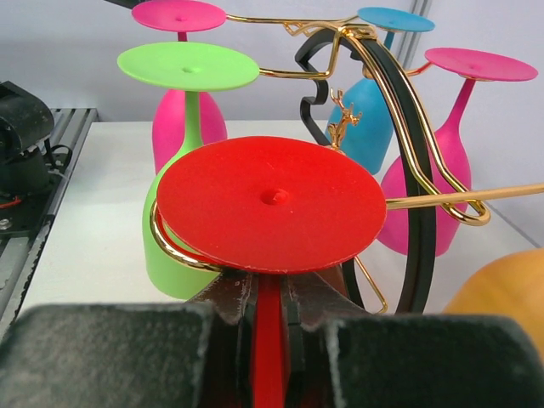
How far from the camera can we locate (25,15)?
2.007 ft

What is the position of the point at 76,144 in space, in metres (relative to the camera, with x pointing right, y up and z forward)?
(-0.367, 0.111, 0.610)

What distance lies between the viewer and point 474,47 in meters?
0.640

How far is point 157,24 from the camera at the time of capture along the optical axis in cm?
25.1

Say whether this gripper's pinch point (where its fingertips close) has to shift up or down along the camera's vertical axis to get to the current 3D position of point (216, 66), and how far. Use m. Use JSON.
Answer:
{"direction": "up", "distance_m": 0.095}

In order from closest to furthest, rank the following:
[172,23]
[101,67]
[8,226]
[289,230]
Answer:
[289,230] < [172,23] < [8,226] < [101,67]

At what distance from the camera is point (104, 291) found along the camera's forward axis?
1.224 feet

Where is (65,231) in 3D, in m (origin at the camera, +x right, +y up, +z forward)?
(-0.278, -0.037, 0.437)

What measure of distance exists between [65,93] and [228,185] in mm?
770

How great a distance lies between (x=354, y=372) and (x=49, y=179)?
579 mm

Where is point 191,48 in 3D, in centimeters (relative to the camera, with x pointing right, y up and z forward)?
(-5.1, 9.6, 20.4)

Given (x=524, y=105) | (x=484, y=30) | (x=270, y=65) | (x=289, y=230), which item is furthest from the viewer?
(x=270, y=65)

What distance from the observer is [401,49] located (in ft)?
2.659

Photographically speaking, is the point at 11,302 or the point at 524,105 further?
the point at 524,105

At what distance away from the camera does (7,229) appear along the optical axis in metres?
0.417

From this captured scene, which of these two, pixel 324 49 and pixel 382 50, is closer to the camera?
pixel 382 50

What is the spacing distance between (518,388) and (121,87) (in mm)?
827

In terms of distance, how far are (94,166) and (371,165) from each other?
1.483 feet

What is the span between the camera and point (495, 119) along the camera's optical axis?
1.991 feet

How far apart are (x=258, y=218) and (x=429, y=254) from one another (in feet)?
0.363

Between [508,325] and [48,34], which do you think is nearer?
[508,325]

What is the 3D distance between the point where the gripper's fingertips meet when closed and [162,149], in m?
0.223

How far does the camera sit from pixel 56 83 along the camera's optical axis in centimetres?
69.0

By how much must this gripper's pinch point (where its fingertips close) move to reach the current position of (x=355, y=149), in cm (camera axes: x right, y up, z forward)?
(9.9, 8.2, 24.7)

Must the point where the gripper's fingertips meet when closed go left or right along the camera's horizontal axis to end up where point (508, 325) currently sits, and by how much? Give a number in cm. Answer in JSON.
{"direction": "right", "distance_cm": 2.6}

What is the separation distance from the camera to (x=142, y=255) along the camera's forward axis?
0.420 m

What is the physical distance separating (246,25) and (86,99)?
1.263ft
